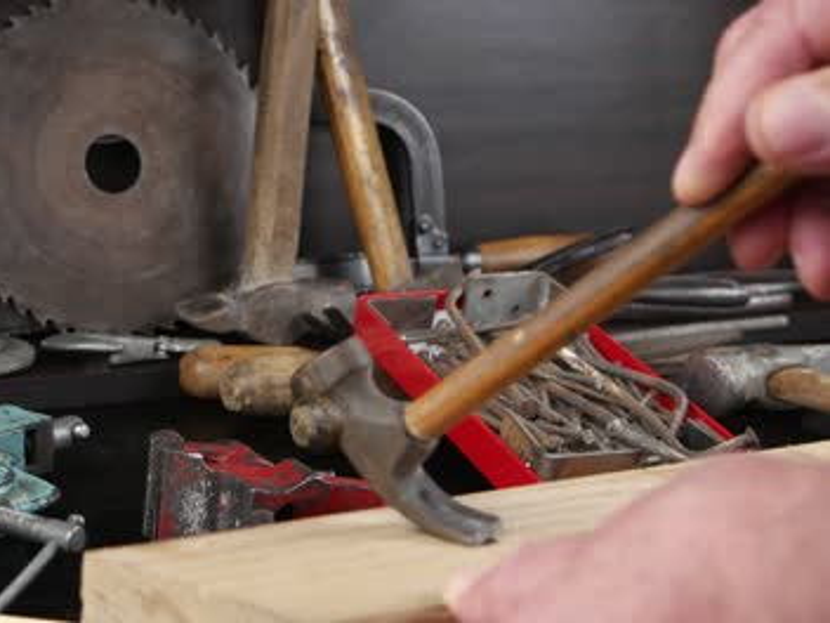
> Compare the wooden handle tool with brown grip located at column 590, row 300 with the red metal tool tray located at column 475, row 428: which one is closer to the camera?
The wooden handle tool with brown grip.
